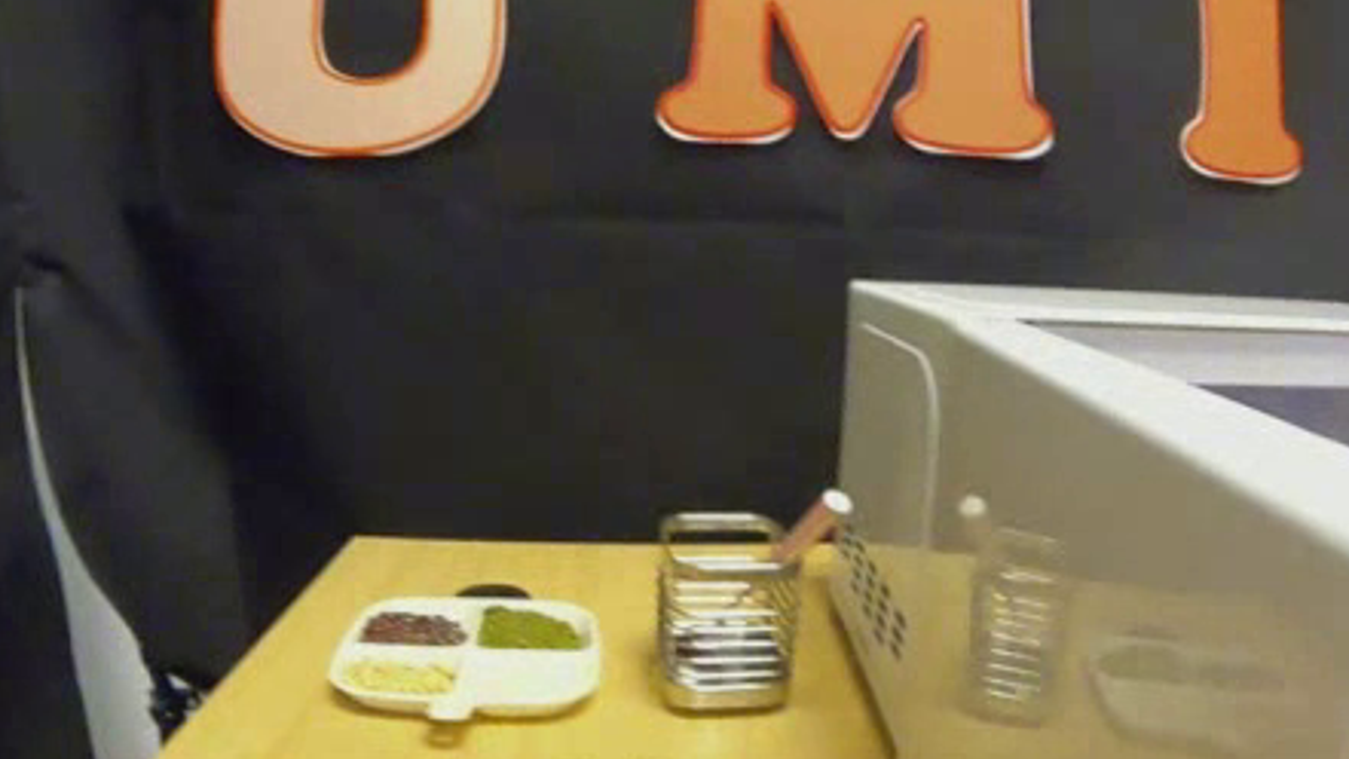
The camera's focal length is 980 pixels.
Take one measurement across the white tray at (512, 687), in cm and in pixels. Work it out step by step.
True size ≈ 15.8 cm
Edges: (331, 659), (598, 659)
Apparent size = 598 − 331 = 267 px
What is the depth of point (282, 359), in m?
0.896
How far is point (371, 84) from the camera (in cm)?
82.5
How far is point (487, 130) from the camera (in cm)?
82.9
